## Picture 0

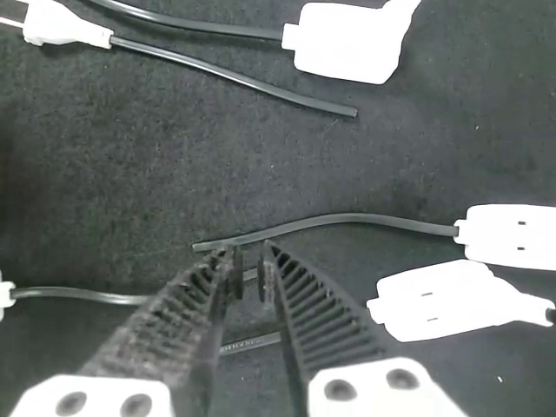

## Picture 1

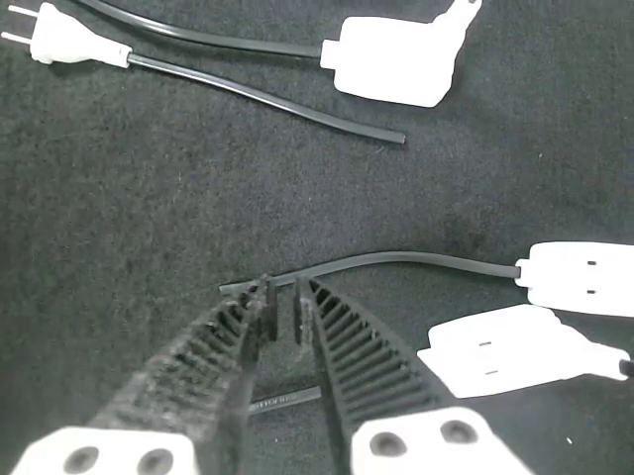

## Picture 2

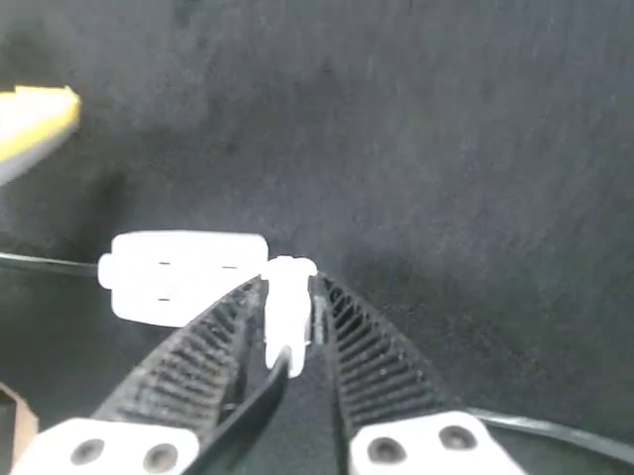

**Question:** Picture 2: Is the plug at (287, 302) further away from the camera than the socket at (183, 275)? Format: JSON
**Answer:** {"answer": false}

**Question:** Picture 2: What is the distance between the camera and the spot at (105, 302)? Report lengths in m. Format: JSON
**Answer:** {"answer_m": 0.166}

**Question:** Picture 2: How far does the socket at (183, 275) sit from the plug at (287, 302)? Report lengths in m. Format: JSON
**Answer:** {"answer_m": 0.041}

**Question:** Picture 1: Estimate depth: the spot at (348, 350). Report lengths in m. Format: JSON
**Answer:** {"answer_m": 0.104}

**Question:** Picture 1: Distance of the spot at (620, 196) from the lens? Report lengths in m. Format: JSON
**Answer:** {"answer_m": 0.200}

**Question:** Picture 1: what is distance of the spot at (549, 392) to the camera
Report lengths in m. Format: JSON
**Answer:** {"answer_m": 0.193}

